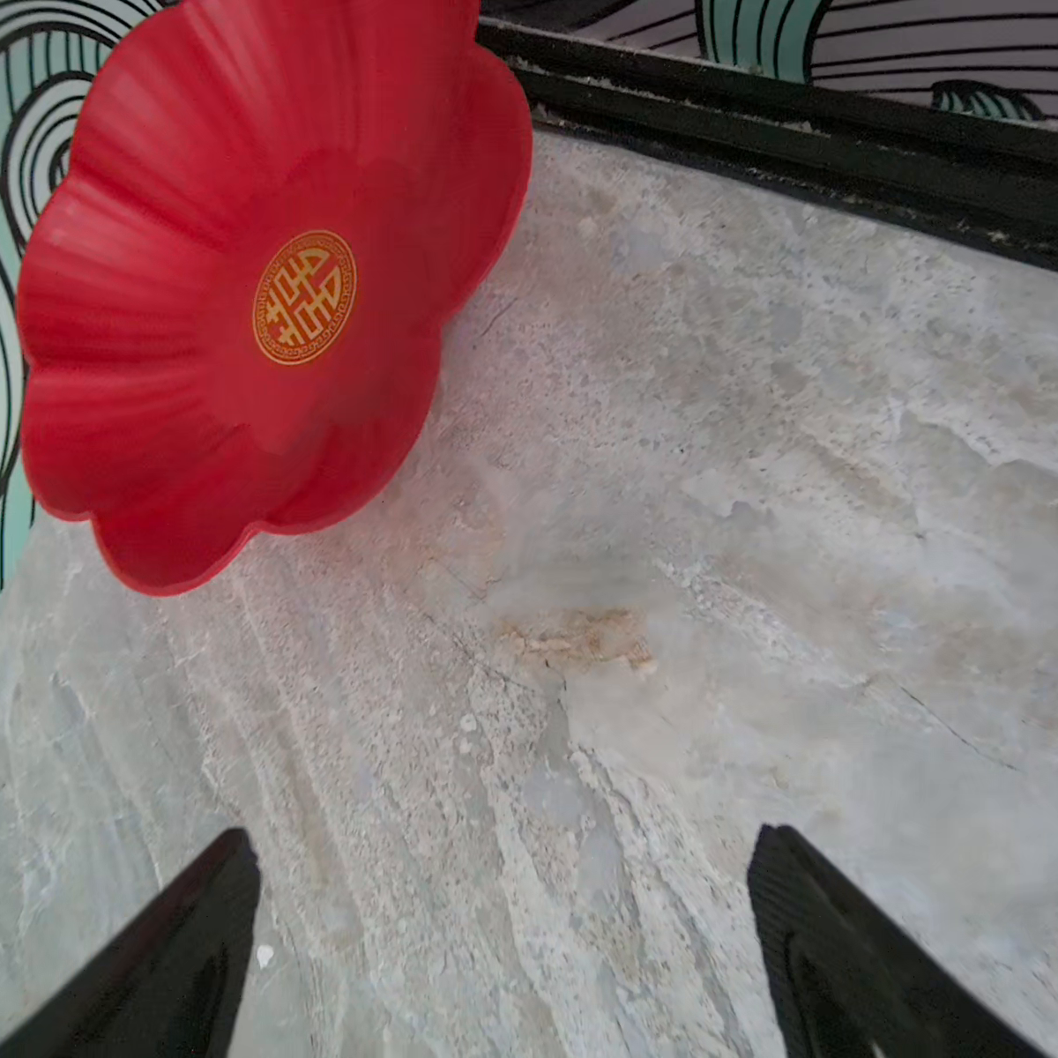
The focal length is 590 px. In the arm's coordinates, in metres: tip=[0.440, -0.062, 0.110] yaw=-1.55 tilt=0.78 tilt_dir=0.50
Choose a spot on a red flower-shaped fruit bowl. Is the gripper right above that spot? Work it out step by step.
Red flower-shaped fruit bowl: at (182, 367)
Going straight down, the gripper lands at: (633, 760)
Offset right in the picture: about -0.213 m
Offset up in the picture: about 0.161 m
Picture right, in the arm's axes = (cos(yaw), sin(yaw)) = (cos(-1.55), sin(-1.55)) = (0.021, -1.000)
Picture up, in the arm's axes = (-sin(yaw), cos(yaw)) = (1.000, 0.021)
Move = offset right * picture right + offset up * picture up = -0.213 * (0.021, -1.000) + 0.161 * (1.000, 0.021) = (0.157, 0.216) m
New position = tip + move = (0.440, -0.062) + (0.157, 0.216) = (0.597, 0.154) m
Distance to move = sqrt(0.157^2 + 0.216^2) = 0.267 m
Lined up (within 0.02 m)? 0.267 >= 0.02, so no
